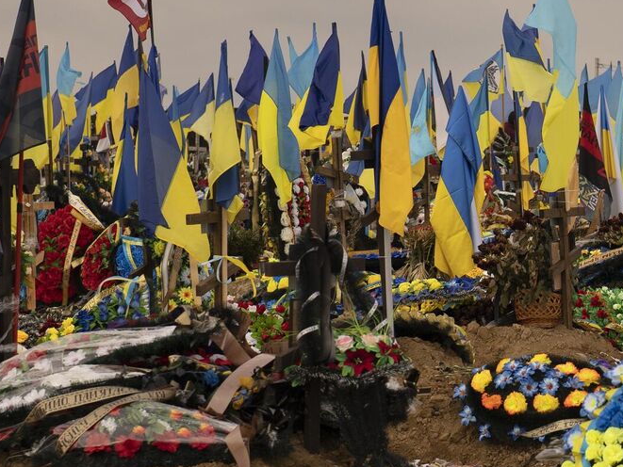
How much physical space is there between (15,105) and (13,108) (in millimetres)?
24

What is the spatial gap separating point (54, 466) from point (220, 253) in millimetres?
3809

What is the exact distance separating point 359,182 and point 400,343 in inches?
271

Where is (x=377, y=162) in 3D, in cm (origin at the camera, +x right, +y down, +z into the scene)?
(61, -66, 1256)

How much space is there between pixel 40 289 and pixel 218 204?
1.89 metres

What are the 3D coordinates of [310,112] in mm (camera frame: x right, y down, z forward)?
(-3, -1652, 18657)

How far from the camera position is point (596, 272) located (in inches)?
585

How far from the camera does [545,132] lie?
14.2 meters

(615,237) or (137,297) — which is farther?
(615,237)

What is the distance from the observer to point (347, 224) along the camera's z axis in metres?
14.2

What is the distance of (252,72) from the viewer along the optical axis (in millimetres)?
22696

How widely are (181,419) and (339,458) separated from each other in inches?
47.1

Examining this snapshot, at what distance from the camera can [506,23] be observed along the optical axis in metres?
15.5

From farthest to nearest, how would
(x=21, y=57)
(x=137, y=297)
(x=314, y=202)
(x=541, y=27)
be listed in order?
1. (x=541, y=27)
2. (x=137, y=297)
3. (x=21, y=57)
4. (x=314, y=202)

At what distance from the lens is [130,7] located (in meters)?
13.4

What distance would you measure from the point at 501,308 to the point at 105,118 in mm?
20999

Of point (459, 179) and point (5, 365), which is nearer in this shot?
point (5, 365)

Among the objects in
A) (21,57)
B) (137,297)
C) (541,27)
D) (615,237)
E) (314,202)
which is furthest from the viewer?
(615,237)

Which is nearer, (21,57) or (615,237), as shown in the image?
(21,57)

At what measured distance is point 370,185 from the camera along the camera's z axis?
55.8ft

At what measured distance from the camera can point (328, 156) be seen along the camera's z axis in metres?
25.5

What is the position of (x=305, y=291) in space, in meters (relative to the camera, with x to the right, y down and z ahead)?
(-0.03, 0.34, 8.18)

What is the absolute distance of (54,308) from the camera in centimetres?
1302
